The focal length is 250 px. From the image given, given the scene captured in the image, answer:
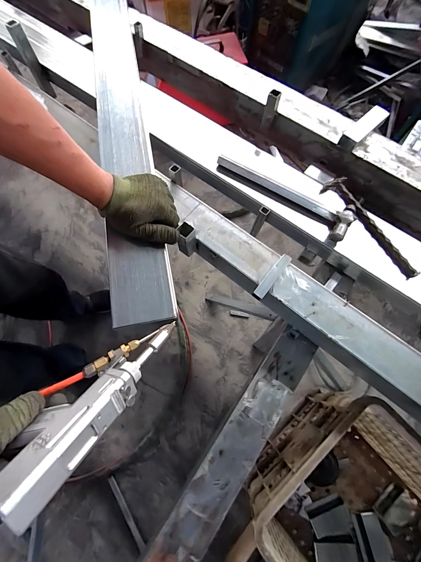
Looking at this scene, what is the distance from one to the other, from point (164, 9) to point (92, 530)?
8.564 ft

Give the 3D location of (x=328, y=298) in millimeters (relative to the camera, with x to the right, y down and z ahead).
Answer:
(223, 31, 490)

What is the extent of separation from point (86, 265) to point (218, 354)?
0.794 meters

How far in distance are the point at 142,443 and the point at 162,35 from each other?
1408 millimetres

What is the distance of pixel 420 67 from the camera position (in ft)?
4.508

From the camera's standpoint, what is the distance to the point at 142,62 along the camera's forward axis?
0.794m

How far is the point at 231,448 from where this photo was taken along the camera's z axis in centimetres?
49.5

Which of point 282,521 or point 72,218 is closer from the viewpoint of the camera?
point 282,521

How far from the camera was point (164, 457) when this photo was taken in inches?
40.74

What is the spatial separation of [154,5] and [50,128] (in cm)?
186.5

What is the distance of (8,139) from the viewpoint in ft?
0.863

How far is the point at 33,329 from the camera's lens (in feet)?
4.102

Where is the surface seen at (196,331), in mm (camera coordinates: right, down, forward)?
(-66, 232, 1196)

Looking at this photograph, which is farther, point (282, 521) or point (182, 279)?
point (182, 279)

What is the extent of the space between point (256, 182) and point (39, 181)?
4.724 ft

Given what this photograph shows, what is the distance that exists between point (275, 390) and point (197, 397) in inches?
27.03

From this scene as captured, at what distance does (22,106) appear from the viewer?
0.259 metres

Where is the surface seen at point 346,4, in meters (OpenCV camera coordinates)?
(0.675, -1.374, 1.228)

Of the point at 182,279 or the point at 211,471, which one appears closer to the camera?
the point at 211,471

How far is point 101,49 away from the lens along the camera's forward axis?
0.766m

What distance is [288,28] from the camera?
1.226m

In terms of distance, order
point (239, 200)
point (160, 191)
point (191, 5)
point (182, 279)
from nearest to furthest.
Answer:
point (160, 191) → point (239, 200) → point (182, 279) → point (191, 5)

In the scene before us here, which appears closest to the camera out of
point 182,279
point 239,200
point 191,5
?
point 239,200
